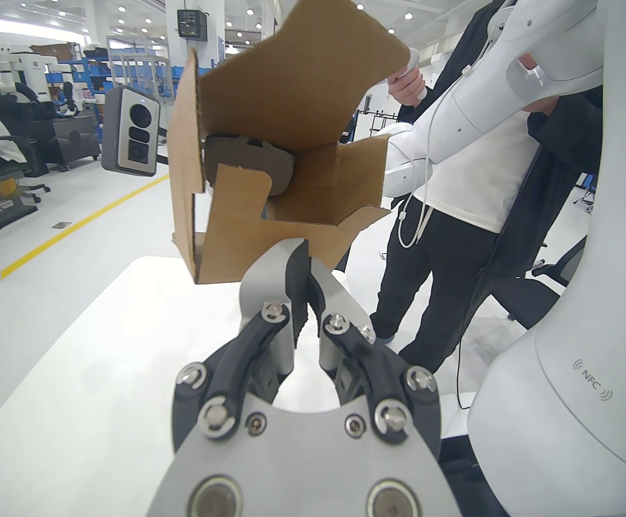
- Between the surface at (470, 371) and the surface at (158, 298), what's the distance, in inches? Return JSON.
- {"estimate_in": 58.7}
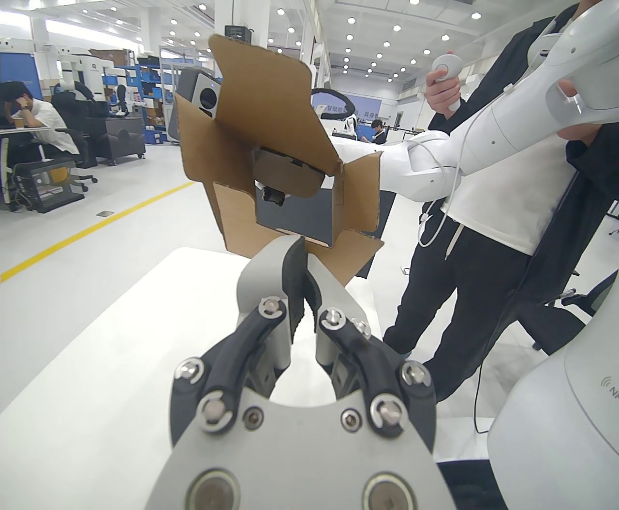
- Between the surface at (163, 13) and the surface at (325, 334), what's the distance, in inches? Return JSON.
- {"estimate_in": 334.1}
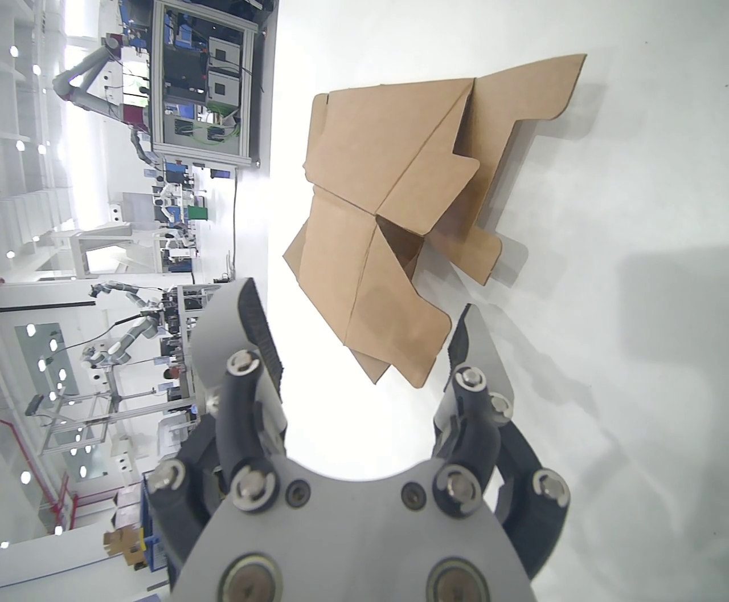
- Between the surface at (514, 224) and the surface at (269, 584), what's the distance, in inches? Return JSON.
- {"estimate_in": 5.5}
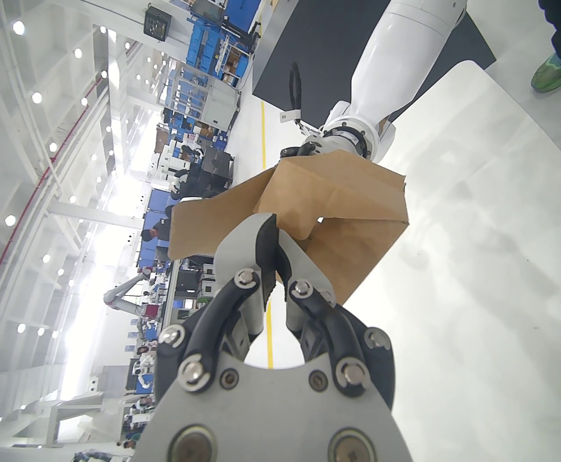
- Between the surface at (147, 309) and the surface at (353, 355), what's the distance, in inches? Return JSON.
- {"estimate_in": 134.6}
